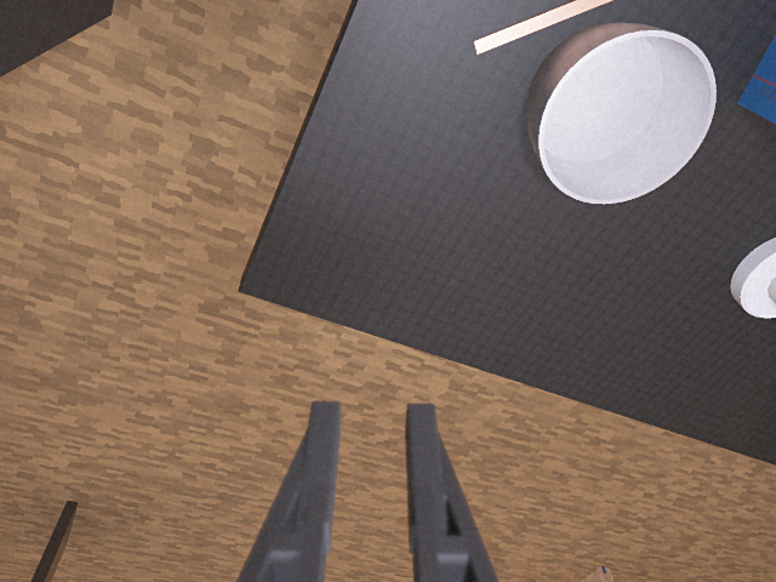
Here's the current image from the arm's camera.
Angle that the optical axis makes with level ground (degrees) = 53 degrees
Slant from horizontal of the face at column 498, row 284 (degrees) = 0 degrees
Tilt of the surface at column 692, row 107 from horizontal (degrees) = 86 degrees
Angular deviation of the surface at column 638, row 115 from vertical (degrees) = 90 degrees
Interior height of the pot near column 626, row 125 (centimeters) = 5.6cm
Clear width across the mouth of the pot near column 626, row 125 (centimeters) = 11.3cm
